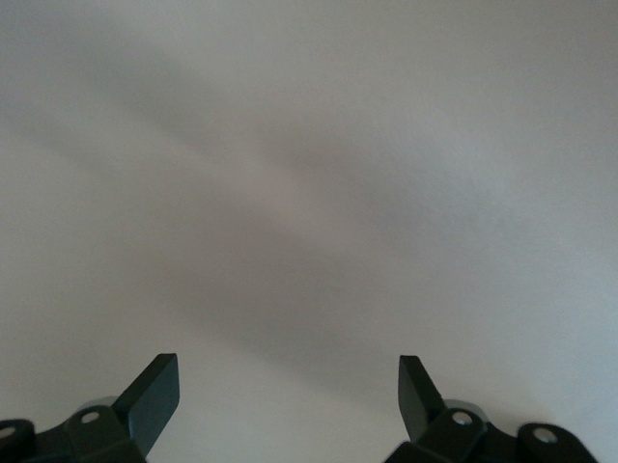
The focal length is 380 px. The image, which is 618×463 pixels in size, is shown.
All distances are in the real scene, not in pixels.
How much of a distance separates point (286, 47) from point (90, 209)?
20.0cm

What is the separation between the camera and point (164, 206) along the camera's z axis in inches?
12.07

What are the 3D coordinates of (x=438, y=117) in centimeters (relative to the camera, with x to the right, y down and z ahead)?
(10.0, -9.4, 29.5)

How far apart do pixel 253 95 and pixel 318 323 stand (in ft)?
0.722

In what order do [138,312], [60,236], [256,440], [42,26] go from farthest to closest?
[256,440] > [138,312] > [60,236] > [42,26]

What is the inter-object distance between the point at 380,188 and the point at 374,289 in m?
0.103

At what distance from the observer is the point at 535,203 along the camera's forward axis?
33.6 centimetres

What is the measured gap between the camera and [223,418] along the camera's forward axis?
419mm

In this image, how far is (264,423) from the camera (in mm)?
429

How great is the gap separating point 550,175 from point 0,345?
52.8 centimetres

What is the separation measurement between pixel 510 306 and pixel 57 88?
0.443 m

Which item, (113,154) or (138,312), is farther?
(138,312)

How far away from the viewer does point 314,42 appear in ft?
0.866

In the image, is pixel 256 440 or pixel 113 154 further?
pixel 256 440

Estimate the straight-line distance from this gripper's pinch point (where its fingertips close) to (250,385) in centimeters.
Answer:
26.2

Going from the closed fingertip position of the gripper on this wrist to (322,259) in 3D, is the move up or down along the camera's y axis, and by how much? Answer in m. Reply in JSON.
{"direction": "up", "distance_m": 0.040}

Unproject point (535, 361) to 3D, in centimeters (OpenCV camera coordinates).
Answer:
(25.7, 14.5, 42.7)

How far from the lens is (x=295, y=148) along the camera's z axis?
0.969 feet

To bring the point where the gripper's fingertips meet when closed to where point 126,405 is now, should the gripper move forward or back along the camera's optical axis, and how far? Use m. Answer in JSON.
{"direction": "back", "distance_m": 0.049}

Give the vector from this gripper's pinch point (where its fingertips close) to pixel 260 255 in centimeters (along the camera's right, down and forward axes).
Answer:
(-3.6, -4.5, 17.0)

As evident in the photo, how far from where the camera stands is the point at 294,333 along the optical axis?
37.6 centimetres

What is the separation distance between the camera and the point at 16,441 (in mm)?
94

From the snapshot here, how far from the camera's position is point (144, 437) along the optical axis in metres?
0.121

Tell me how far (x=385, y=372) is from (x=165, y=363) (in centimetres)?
32.3

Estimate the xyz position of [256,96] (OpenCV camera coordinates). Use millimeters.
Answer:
(-41, -103, 276)

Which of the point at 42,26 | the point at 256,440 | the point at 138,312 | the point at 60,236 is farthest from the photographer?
the point at 256,440

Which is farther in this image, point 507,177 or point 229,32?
point 507,177
